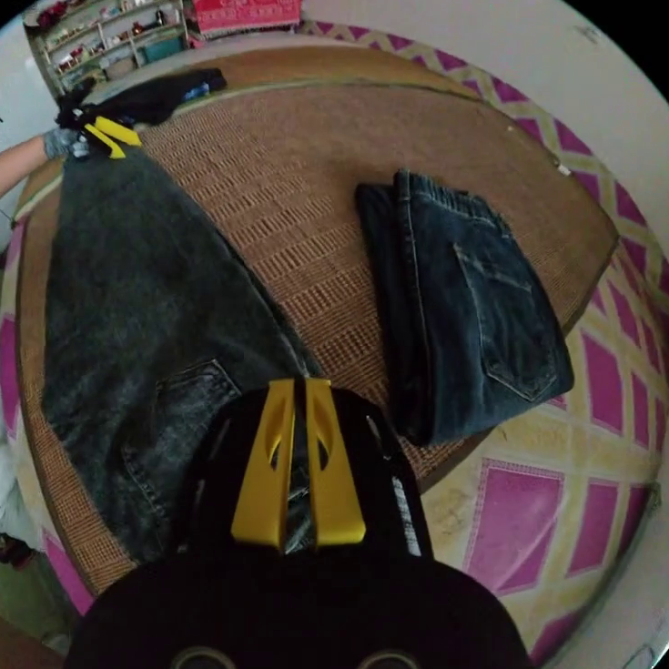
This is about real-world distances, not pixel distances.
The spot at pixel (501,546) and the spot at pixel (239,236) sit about sixty-two centimetres from each other.
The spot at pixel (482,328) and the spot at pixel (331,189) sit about thirty-five centimetres from each other.
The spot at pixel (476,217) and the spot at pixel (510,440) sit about thirty-eight centimetres from each other.
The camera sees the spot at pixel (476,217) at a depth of forty-one centimetres.
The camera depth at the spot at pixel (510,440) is thirty-two centimetres.
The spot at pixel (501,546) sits twenty-six centimetres from the camera.
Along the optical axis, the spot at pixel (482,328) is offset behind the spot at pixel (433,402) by five centimetres.
